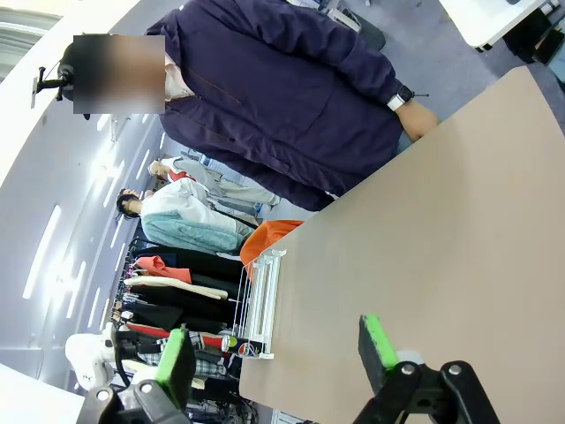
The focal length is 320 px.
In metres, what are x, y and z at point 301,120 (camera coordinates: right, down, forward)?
(0.048, -0.207, 0.635)

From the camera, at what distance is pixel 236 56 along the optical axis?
57.4cm

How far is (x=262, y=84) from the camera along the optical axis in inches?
23.67

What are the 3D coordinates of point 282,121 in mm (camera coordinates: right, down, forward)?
(9, -205, 634)

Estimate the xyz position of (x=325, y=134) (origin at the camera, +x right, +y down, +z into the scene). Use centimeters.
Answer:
(10.0, -18.3, 65.4)

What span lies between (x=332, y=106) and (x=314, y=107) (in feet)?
0.128

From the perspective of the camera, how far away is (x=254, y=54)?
0.577m

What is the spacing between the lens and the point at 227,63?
578mm

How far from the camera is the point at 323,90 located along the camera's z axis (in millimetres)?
617

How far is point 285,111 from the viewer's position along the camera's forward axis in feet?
2.055

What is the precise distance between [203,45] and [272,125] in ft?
0.716

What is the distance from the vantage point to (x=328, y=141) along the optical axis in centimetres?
66.1

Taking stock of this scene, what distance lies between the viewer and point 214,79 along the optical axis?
59.0cm

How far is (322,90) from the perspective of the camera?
61.7 cm
